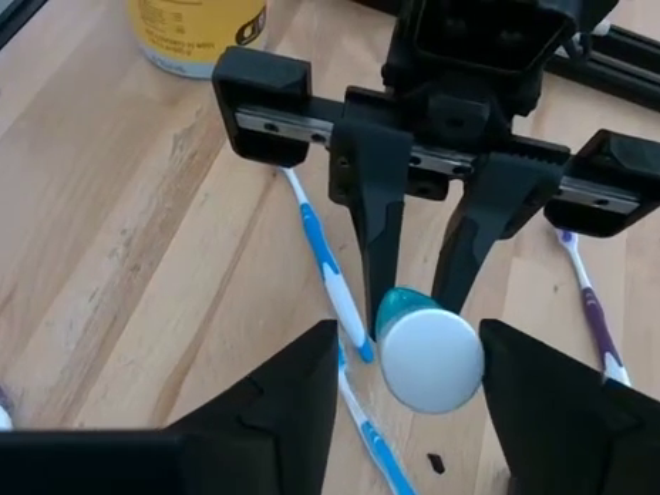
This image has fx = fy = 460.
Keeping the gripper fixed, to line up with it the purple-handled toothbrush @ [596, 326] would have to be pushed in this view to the left.
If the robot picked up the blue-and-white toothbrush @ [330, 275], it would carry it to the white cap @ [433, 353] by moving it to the right in the frame.
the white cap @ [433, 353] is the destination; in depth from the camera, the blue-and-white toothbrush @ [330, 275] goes closer
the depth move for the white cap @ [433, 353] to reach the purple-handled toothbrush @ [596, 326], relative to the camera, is farther
